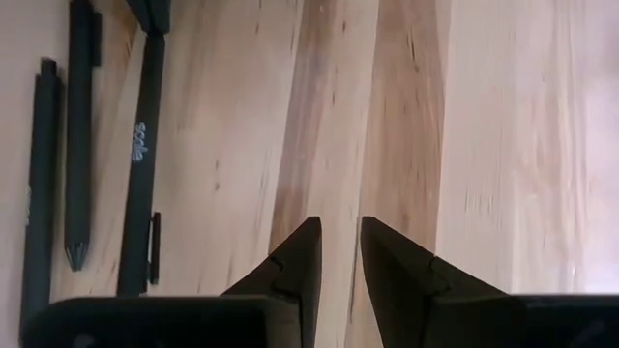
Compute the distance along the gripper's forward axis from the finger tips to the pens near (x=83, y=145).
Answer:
It's 5.3 cm.
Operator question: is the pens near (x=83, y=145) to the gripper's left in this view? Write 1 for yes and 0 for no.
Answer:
1
